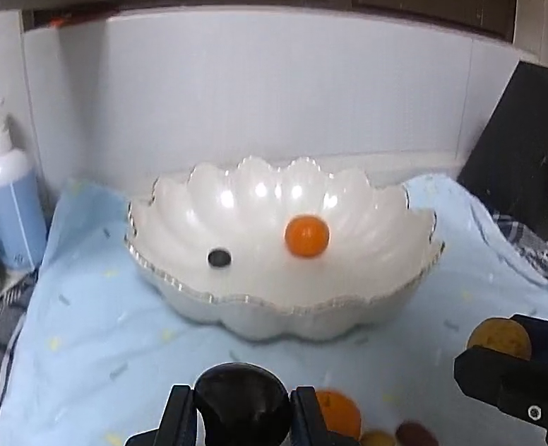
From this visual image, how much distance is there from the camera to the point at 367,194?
0.476 meters

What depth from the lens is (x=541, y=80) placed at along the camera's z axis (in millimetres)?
459

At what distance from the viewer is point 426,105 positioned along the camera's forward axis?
593mm

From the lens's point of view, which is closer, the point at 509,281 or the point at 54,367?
the point at 54,367

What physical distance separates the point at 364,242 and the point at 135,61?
1.011ft

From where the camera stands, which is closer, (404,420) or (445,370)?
(404,420)

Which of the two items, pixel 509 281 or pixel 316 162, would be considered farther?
pixel 316 162

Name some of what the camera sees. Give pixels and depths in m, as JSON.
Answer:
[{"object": "blue cloth", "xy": [106, 345], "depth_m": 0.318}, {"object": "dark plum", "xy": [243, 421], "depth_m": 0.103}, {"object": "white bowl", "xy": [176, 296], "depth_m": 0.301}]

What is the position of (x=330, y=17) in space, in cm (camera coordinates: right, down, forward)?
(7.0, -25.0, 48.2)

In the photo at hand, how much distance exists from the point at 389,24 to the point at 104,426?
1.782 ft

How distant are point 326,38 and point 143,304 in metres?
0.369

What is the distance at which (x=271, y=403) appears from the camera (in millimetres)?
108

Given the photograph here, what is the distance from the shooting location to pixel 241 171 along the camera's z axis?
50.6 centimetres

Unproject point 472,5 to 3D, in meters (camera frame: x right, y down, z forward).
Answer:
(0.339, -0.381, 0.620)

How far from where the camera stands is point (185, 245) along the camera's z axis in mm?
434

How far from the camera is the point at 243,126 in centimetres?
50.6

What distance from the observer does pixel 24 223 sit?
37.7 centimetres

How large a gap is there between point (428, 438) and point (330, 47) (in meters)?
0.436
